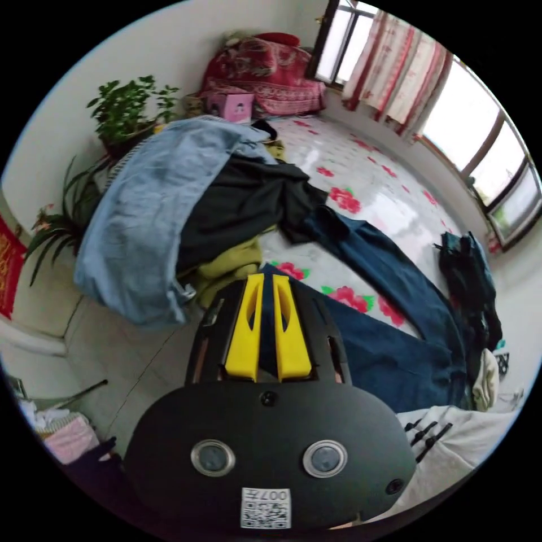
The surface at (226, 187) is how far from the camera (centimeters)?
That's 30 centimeters.
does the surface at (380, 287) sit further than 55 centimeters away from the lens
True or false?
false
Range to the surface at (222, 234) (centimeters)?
Looks like 28 centimeters.
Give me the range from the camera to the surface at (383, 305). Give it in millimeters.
It's 350 millimeters away.
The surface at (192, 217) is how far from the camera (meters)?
Approximately 0.25 meters.
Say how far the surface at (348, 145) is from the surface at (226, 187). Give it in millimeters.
I'd say 1066 millimeters.
